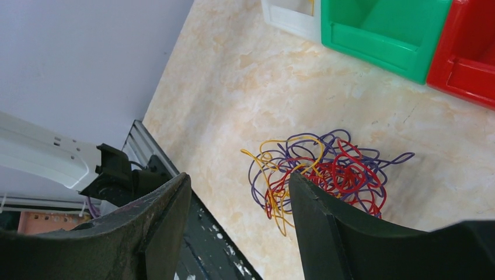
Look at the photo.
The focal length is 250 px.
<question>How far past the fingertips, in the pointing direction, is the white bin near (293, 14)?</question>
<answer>24.0 centimeters along the approach axis.</answer>
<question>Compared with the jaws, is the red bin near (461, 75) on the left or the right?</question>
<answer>The answer is right.</answer>
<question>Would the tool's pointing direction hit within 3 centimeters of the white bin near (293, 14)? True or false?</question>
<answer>false</answer>
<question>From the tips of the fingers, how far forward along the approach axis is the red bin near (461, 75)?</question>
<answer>6.9 centimeters from the fingertips.</answer>
